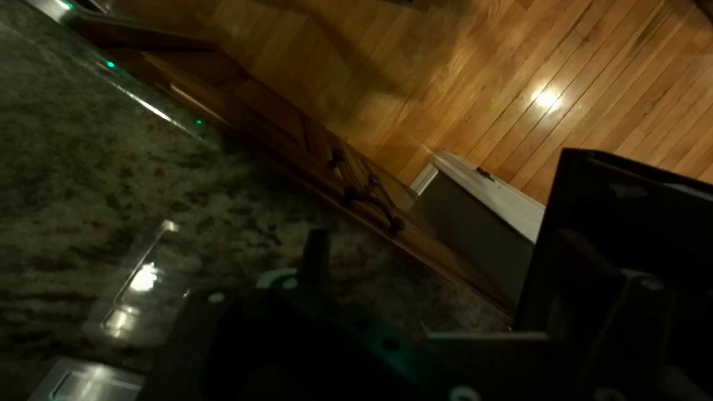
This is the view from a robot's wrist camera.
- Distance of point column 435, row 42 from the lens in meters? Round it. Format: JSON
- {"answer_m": 1.2}
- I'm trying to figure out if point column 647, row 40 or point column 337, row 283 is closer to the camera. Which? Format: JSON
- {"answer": "point column 337, row 283"}
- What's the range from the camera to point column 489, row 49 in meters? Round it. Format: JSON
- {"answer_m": 1.2}
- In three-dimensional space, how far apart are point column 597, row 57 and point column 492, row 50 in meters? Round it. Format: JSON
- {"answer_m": 0.4}
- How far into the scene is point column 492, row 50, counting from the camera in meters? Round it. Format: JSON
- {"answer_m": 1.2}
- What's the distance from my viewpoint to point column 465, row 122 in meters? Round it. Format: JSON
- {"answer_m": 1.3}
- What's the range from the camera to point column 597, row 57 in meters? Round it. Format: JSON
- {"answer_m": 1.3}
